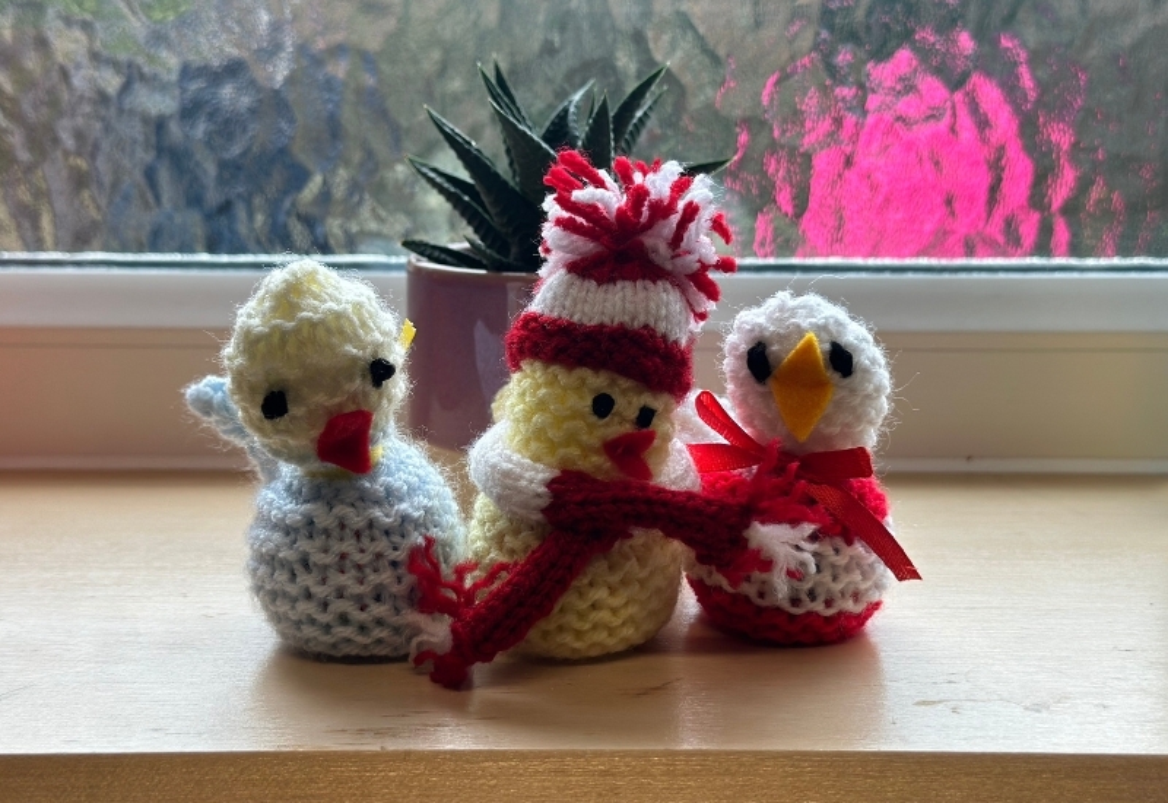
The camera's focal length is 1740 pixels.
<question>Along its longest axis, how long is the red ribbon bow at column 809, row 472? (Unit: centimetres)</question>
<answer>6.9 centimetres</answer>
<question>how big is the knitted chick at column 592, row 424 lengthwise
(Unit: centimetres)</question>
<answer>11.7 centimetres</answer>
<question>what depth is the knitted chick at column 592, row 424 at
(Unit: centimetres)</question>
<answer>40.2 centimetres</answer>
